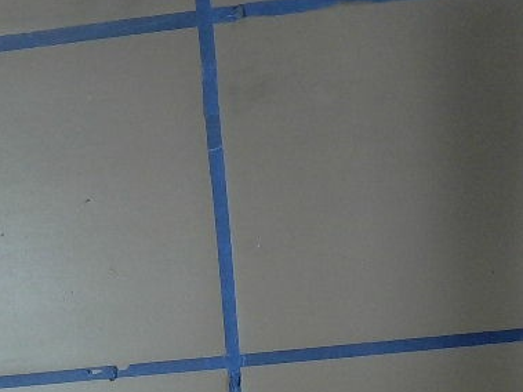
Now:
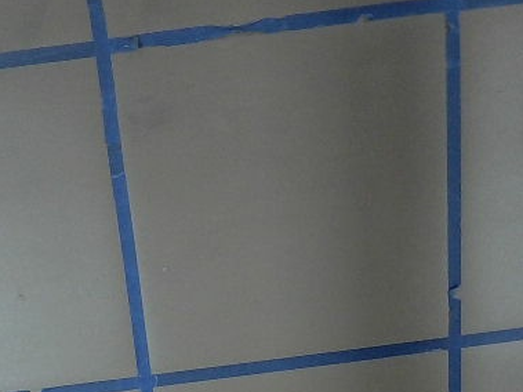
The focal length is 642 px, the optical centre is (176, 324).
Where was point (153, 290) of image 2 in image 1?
[245, 267]
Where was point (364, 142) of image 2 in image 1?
[474, 118]
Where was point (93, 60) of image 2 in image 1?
[195, 30]
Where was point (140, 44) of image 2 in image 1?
[243, 14]
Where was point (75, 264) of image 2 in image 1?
[167, 239]
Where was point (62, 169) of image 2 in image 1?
[159, 141]
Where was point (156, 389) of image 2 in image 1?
[244, 369]
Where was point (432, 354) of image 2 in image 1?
out of view
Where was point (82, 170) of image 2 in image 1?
[179, 143]
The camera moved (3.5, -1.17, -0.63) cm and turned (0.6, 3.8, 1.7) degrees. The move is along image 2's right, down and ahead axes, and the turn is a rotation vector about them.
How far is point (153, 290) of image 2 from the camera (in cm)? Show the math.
In image 1: (245, 267)
Lens distortion: small
Without the rotation = (245, 267) rotated by (-0.6, -3.8, -1.7) degrees = (201, 273)
Disparity in x = 201 - 153 = 48 px
Pixels from centre = 201 - 176 = 25 px
Depth = (focal length * move right - pixels from centre * move ahead) / disparity = (642 * 3.5 - 25 * (-0.63)) / 48 = (2247 - (-15.75)) / 48 = 2262.75 / 48 = 47.1 cm
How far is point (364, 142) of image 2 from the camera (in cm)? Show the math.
In image 1: (474, 118)
Lens distortion: small
Without the rotation = (474, 118) rotated by (-0.6, -3.8, -1.7) degrees = (417, 123)
Disparity in x = 417 - 364 = 53 px
Pixels from centre = 417 - 176 = 241 px
Depth = (focal length * move right - pixels from centre * move ahead) / disparity = (642 * 3.5 - 241 * (-0.63)) / 53 = (2247 - (-151.83)) / 53 = 2398.83 / 53 = 45.3 cm
